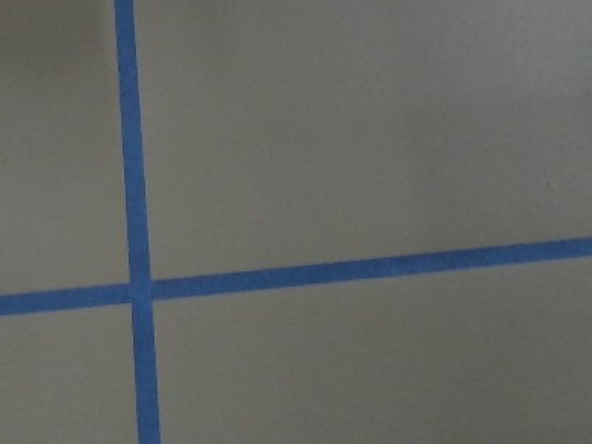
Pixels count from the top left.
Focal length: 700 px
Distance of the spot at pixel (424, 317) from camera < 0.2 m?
nope
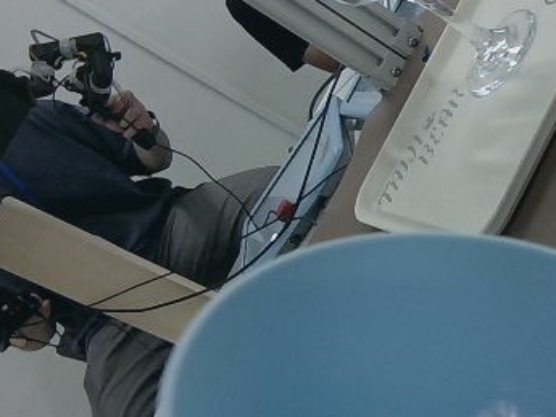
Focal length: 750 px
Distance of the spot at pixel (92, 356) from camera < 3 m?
yep
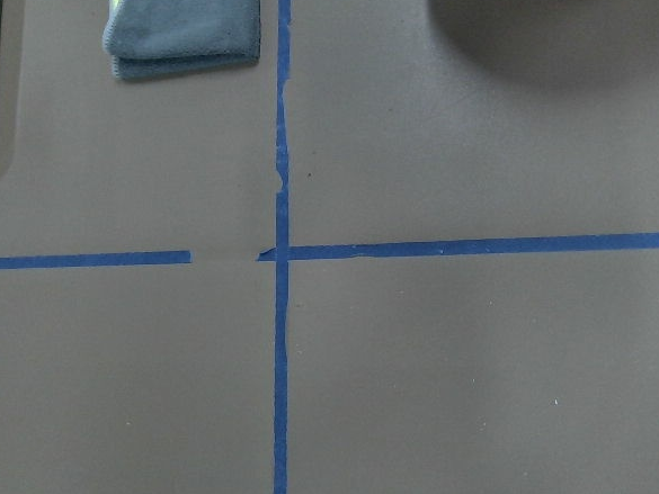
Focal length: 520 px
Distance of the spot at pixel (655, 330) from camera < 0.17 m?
nope
